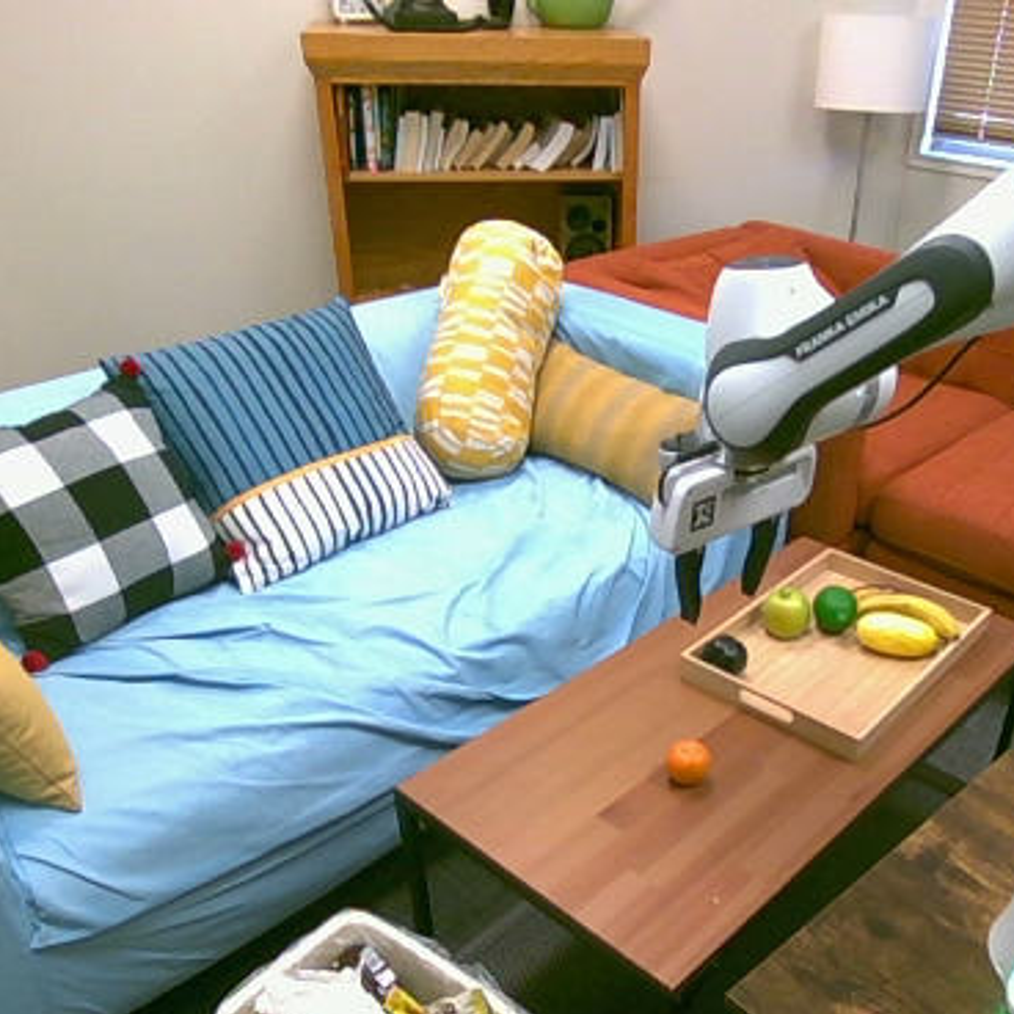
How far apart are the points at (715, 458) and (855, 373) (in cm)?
23.2
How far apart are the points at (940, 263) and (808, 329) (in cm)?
10.8
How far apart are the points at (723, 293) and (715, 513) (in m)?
0.201
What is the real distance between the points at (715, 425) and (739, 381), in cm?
4.5
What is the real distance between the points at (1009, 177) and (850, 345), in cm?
14.6
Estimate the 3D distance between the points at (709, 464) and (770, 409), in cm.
17.7
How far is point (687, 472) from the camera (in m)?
0.999
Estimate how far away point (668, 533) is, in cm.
101.1
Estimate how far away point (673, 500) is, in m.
0.995
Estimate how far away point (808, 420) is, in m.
0.844
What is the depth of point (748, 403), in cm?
84.9
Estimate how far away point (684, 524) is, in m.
1.011
